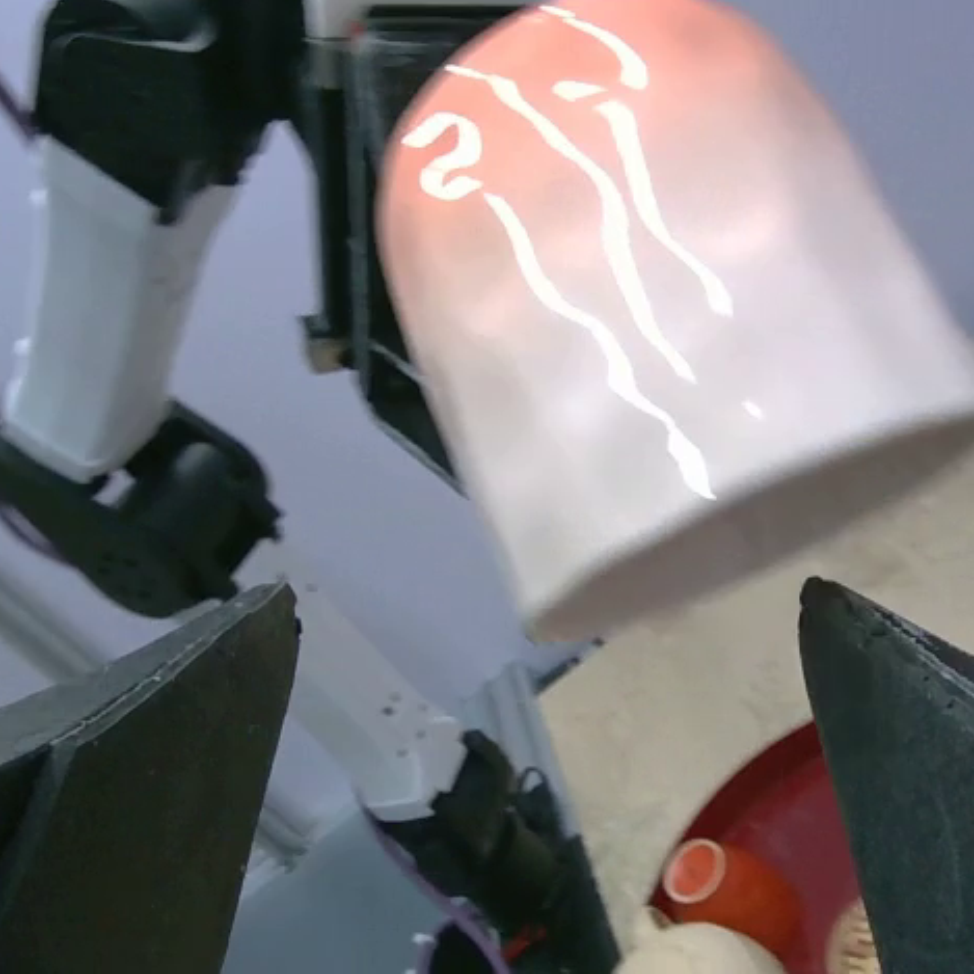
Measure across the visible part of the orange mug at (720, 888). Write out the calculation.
True size ≈ 8.0 cm
Edge pixels: (664, 869), (800, 916)
Size in the image = sqrt((800 - 664)^2 + (916 - 869)^2) = 144 px
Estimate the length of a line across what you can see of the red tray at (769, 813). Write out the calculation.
True size ≈ 11.0 cm
Edge pixels: (737, 770), (847, 906)
Size in the image = sqrt((847 - 737)^2 + (906 - 770)^2) = 175 px
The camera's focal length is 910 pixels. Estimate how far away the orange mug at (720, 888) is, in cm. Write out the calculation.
Depth = focal length * true size / size in the image = 910 * 8.0 / 144 = 50.6 cm
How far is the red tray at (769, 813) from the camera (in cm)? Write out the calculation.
Depth = focal length * true size / size in the image = 910 * 11.0 / 175 = 57.2 cm
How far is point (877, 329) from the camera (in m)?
0.118
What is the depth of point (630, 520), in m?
0.118
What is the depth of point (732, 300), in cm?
11.9
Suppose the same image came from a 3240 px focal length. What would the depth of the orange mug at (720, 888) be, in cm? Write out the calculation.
Depth = focal length * true size / size in the image = 3240 * 8.0 / 144 = 180.0 cm
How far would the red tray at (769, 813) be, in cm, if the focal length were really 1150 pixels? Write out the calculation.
Depth = focal length * true size / size in the image = 1150 * 11.0 / 175 = 72.3 cm
